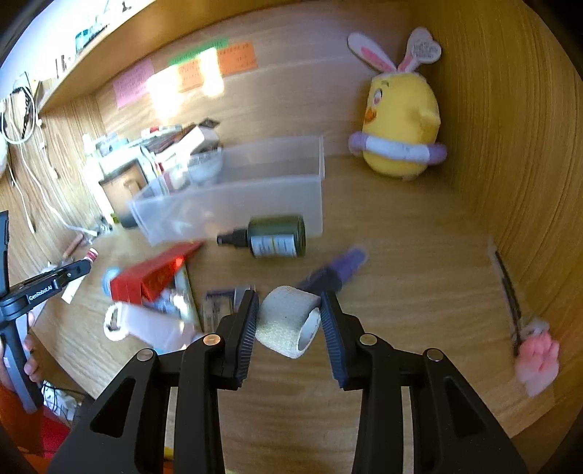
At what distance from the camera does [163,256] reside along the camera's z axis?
0.750 ft

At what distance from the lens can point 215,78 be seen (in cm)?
35.6

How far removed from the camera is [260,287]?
0.21 metres

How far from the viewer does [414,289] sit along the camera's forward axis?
0.17 meters

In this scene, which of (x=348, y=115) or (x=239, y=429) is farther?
(x=348, y=115)

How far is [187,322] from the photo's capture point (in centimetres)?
16.3

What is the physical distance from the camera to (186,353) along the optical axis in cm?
6.7

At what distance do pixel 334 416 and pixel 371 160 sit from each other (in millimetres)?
327

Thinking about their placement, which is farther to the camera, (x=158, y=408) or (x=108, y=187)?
(x=108, y=187)

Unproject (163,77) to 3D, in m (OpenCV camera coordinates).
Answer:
(-0.279, -0.368, 0.347)

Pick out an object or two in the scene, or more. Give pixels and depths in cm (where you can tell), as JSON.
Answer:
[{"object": "clear plastic bin", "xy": [233, 197]}, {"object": "beige tape roll", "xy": [287, 320], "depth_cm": 10.3}]

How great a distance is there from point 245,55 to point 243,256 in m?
0.39

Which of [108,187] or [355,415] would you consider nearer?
[355,415]

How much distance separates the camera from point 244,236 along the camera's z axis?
22.6cm

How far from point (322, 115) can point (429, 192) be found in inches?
9.95

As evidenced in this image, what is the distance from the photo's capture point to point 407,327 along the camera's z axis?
0.15m

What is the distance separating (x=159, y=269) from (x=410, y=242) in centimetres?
25.7

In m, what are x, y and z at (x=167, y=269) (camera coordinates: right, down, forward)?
(-0.120, 0.028, 0.201)
